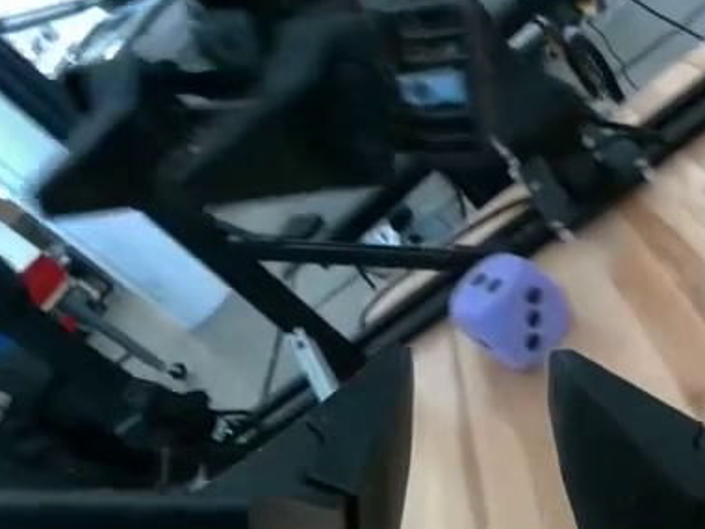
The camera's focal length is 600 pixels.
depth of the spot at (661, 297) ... 0.49 m
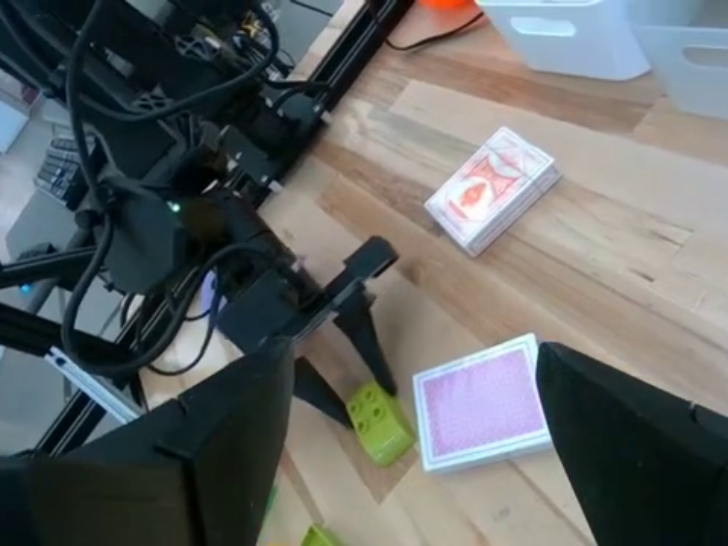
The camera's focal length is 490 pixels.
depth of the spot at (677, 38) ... 0.27 m
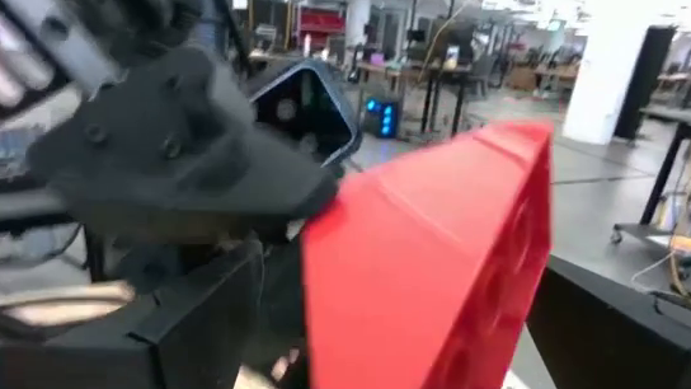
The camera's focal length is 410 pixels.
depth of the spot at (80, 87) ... 0.12 m
